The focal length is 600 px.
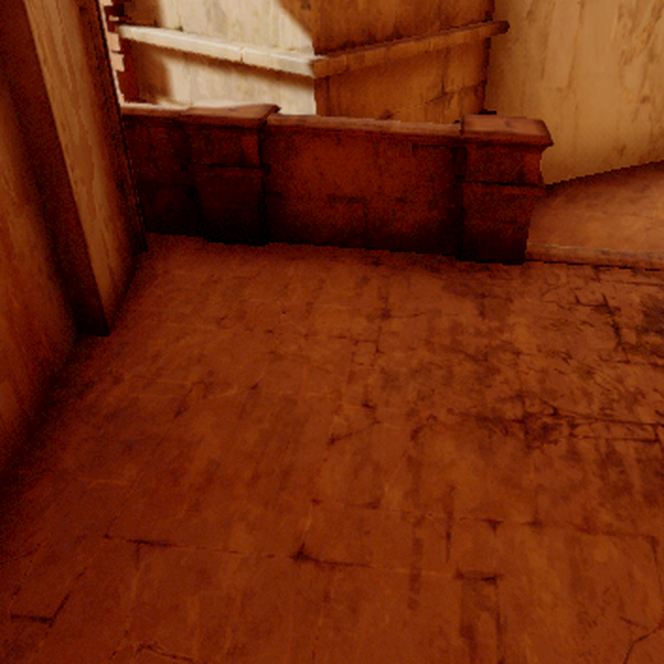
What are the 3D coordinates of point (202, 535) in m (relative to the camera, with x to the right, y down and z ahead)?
(-0.62, 0.98, 3.17)

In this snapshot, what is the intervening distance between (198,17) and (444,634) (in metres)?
6.31

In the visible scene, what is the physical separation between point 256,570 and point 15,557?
1141 mm

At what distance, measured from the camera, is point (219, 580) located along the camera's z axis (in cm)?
297

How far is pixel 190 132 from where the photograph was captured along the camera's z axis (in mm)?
5134

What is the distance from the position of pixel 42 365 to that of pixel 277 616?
7.22ft

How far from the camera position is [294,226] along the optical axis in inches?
220

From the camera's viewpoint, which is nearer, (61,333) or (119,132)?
(61,333)

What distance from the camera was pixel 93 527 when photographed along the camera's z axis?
3.24 metres

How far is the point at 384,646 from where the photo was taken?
267cm

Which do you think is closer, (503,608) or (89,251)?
(503,608)

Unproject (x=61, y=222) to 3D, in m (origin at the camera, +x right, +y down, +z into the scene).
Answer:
(-1.73, -0.73, 4.06)

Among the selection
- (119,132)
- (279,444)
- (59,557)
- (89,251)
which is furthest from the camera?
(119,132)

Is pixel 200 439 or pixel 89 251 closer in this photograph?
pixel 200 439

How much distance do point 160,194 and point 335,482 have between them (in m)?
3.50

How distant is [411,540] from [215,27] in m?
5.62

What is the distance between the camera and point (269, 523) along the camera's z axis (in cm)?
319

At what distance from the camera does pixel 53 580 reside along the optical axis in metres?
3.02

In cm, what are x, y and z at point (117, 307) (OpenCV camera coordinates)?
(-160, -21, 477)

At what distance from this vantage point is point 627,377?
3980 millimetres

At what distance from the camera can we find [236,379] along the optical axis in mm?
4123

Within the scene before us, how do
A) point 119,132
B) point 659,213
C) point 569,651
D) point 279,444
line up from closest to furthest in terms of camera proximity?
1. point 569,651
2. point 279,444
3. point 119,132
4. point 659,213

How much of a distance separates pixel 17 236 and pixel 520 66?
7.24 meters
